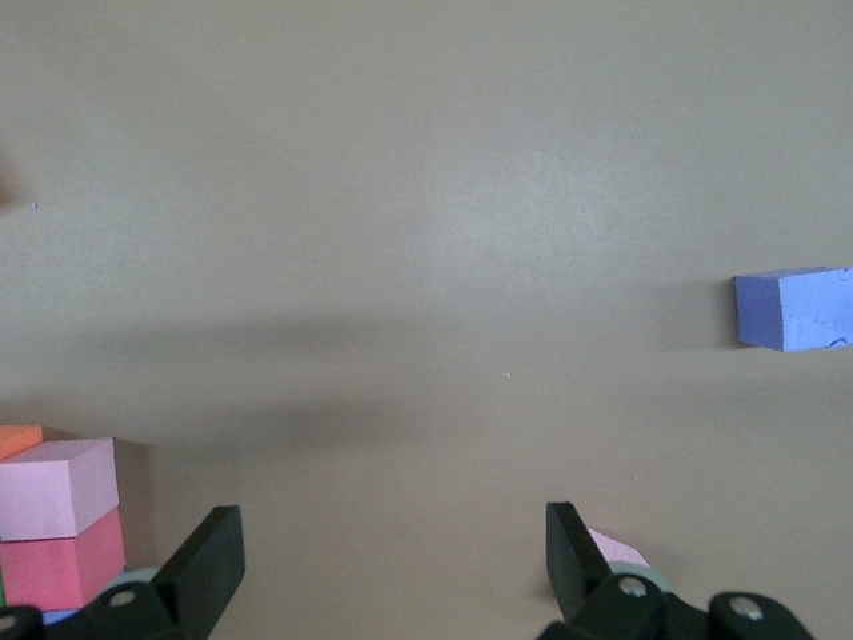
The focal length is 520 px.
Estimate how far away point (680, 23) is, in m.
0.429
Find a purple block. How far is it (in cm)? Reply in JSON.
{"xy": [792, 310], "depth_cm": 39.4}
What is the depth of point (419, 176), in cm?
43.9
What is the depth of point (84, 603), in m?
0.415
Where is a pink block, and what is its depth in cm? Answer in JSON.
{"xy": [57, 486], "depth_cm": 40.2}
